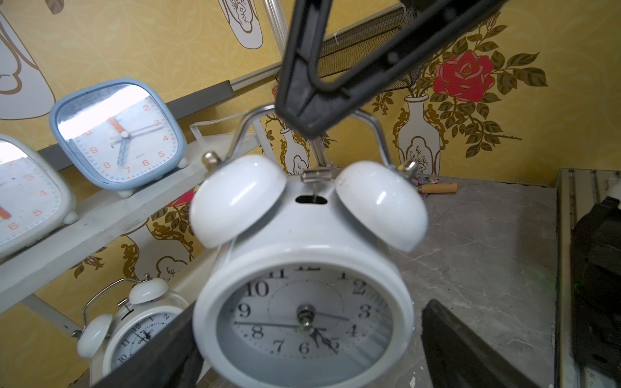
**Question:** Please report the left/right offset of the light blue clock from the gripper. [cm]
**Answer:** 19.1 to the left

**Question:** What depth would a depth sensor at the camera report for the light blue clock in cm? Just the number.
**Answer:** 21.2

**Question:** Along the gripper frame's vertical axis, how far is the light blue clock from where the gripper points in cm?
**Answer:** 3.8 up

